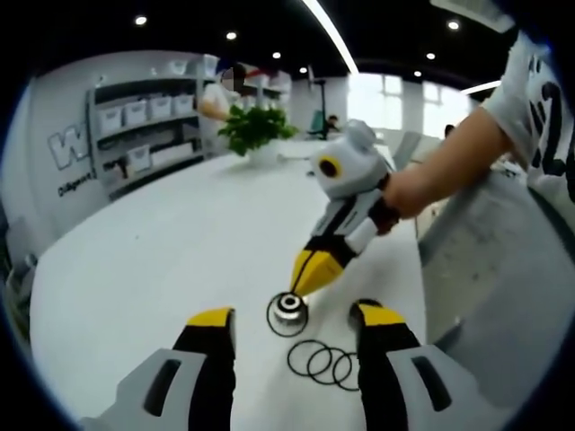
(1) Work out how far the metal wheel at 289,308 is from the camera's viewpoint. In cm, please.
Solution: 19.1 cm.
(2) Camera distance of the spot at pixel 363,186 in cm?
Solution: 19.1 cm.
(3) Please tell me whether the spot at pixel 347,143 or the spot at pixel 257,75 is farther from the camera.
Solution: The spot at pixel 257,75.
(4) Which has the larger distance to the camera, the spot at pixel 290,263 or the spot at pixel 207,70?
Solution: The spot at pixel 207,70.
